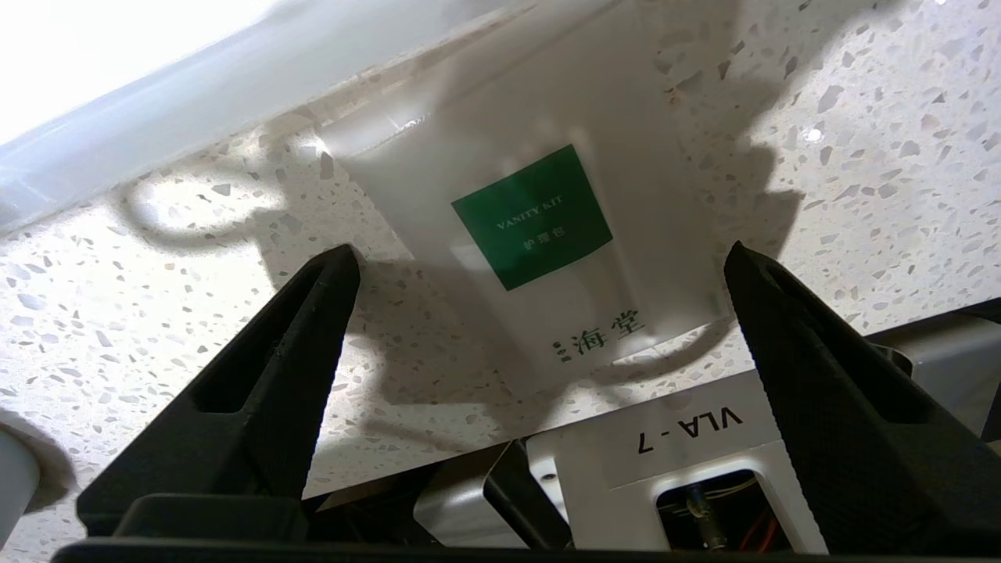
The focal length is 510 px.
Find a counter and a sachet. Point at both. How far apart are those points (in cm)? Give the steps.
Counter: pixel (140, 313), depth ≈ 13.1 cm
Sachet: pixel (539, 234), depth ≈ 12.3 cm
Offset in the image plane ≈ 10.5 cm
Depth offset = 13.1 - 12.3 = 0.8 cm
Distance = sqrt(offset in the image plane^2 + depth offset^2) = sqrt(10.5^2 + 0.8^2) = 10.5 cm
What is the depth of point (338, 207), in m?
0.116
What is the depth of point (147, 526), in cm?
6.4
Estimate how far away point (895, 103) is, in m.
0.112
